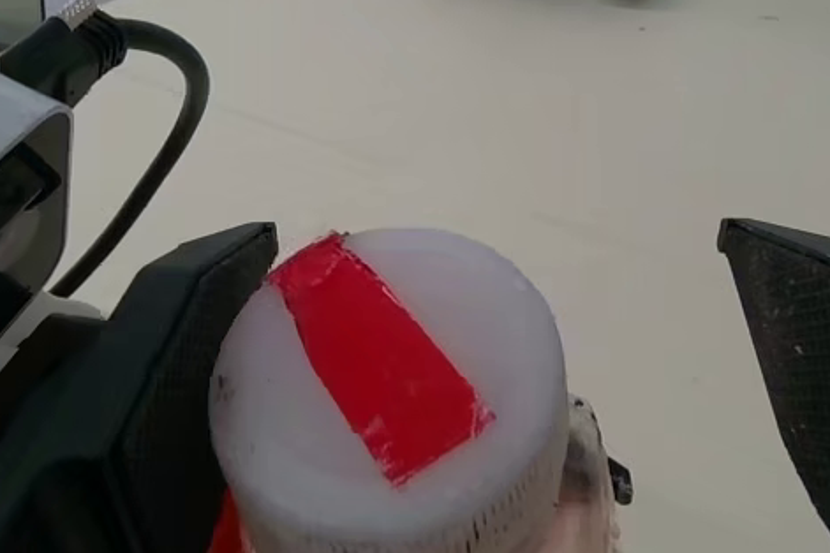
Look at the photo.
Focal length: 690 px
Prompt: What's the actual width across the red strip at (397, 390)? Answer in centimetres.
Response: 1.2 centimeters

Prompt: If you measured straight from the bottle at (409, 453) to the red strip at (397, 390) with a ruler, what would you get? Answer in centimetres.
Response: 0.7 centimeters

